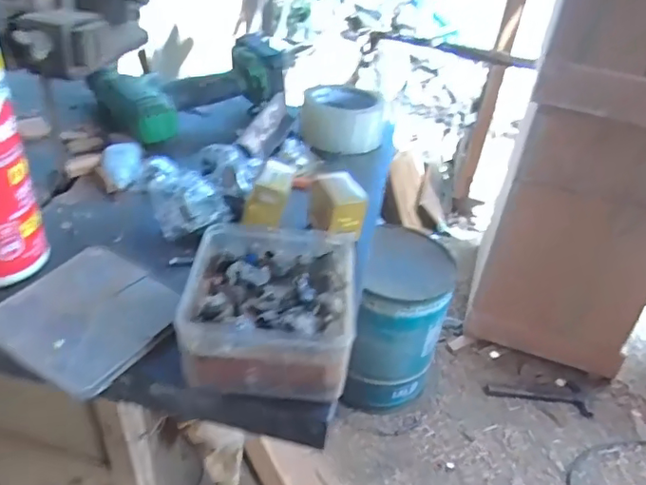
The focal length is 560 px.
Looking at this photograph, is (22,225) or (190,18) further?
(190,18)

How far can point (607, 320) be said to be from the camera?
1.586 m

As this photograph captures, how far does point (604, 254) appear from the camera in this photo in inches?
60.50

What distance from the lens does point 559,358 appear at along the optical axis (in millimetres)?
1690

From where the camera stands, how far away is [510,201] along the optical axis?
1.602 m

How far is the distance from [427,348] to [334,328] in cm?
102.8

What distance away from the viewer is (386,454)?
1.330 meters

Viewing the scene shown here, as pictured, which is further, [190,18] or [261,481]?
[190,18]

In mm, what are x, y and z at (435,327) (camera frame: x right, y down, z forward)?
(265, 200, 1313)

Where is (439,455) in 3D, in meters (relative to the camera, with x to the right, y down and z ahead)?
(0.277, 0.508, 1.328)

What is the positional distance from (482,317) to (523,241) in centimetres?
28.8

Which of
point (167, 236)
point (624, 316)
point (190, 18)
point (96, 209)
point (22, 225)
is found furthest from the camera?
point (190, 18)

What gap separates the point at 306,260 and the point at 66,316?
0.552 ft

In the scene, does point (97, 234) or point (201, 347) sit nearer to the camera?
point (201, 347)

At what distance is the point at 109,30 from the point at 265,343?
0.309m

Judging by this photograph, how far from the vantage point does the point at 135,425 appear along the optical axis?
60.9 centimetres

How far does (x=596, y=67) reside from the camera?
1.225m

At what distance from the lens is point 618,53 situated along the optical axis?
1.183 m

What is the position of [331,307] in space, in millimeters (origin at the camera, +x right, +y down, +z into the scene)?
(5, 43, 366)

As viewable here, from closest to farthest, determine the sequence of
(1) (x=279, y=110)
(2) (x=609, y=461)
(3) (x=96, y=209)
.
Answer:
(3) (x=96, y=209)
(1) (x=279, y=110)
(2) (x=609, y=461)

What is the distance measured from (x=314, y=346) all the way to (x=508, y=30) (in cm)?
193.0

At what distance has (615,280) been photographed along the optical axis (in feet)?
5.045

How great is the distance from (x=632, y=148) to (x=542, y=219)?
12.27 inches
